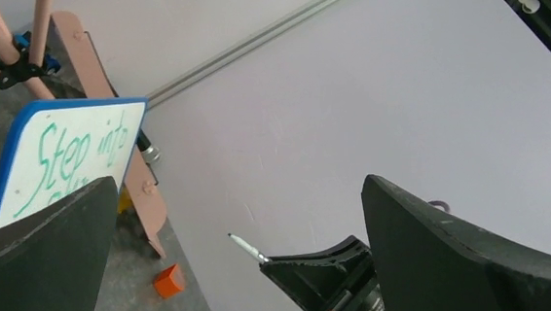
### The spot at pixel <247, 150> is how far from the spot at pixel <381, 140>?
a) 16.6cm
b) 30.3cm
b) 30.3cm

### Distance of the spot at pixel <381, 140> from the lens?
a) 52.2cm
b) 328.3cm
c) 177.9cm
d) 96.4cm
d) 96.4cm

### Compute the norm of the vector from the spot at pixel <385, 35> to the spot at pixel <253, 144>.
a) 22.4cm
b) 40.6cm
b) 40.6cm

